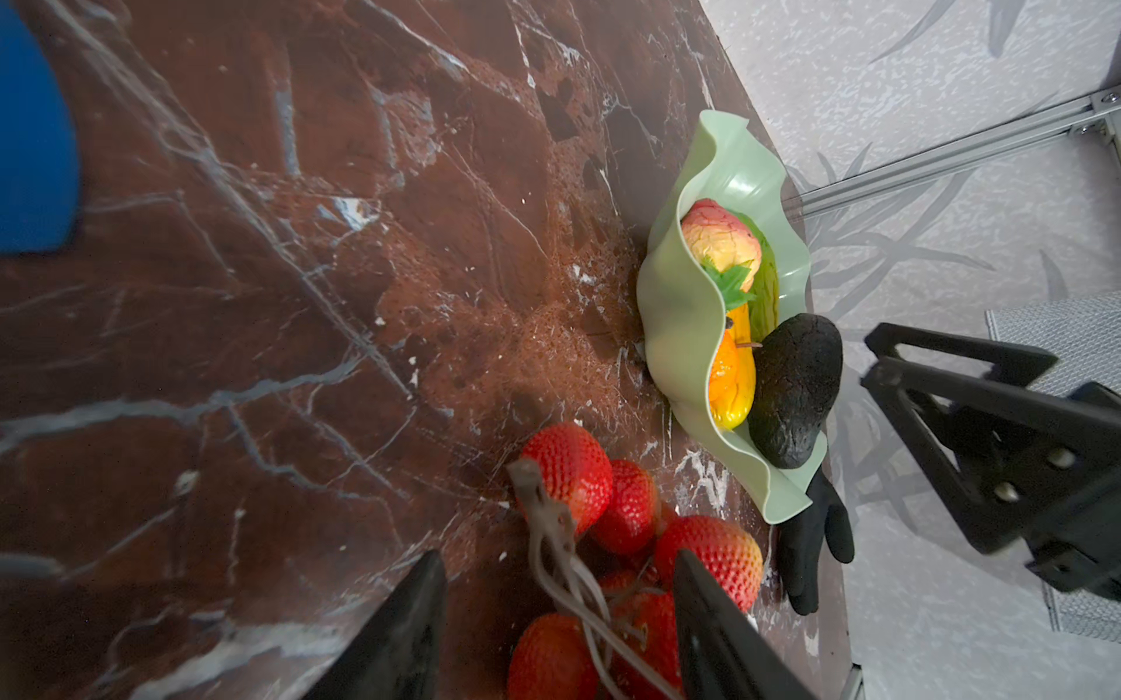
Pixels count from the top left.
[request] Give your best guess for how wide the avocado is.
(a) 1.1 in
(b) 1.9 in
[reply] (b)
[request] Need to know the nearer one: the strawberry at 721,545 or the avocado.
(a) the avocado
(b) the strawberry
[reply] (b)
